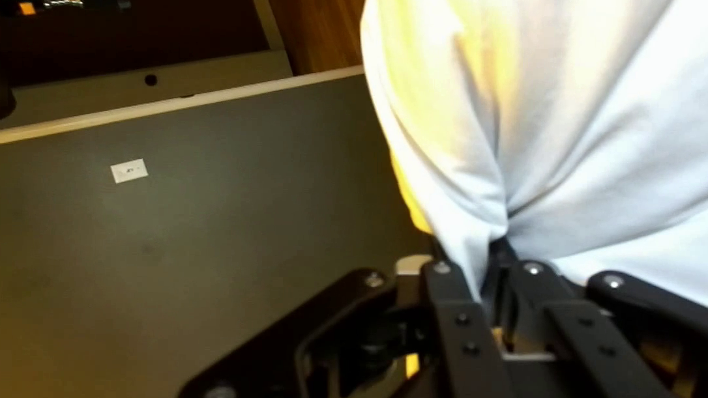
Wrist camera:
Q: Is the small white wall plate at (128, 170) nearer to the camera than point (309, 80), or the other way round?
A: The small white wall plate at (128, 170).
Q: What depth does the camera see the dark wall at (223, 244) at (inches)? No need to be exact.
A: About 80 inches.
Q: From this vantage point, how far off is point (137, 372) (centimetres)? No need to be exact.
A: About 182 centimetres.
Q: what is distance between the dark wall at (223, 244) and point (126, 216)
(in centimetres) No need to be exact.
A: About 39 centimetres.
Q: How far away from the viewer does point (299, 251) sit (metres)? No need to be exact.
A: About 2.12 metres.
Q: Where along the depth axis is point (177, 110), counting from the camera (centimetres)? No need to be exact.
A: About 210 centimetres.
